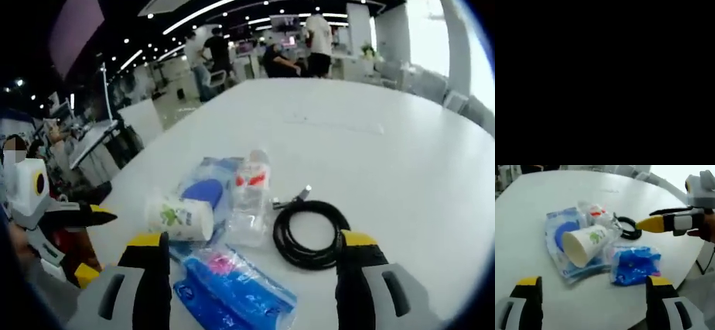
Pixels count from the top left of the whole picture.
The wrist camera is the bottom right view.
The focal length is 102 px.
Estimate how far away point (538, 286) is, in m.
0.078
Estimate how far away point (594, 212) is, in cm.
27.5
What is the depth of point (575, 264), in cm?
19.3
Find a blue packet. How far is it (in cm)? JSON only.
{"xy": [635, 263], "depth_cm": 21.5}
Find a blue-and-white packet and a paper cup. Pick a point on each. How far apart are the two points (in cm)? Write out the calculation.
Blue-and-white packet: at (556, 233), depth ≈ 24.7 cm
Paper cup: at (584, 245), depth ≈ 16.0 cm
Offset in the image plane ≈ 8.4 cm
Depth offset = 24.7 − 16.0 = 8.7 cm
Straight-line distance = √(offset in the image plane² + depth offset²) = √(8.4² + 8.7²) = 12.1 cm
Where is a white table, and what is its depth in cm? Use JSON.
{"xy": [527, 204], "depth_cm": 33.8}
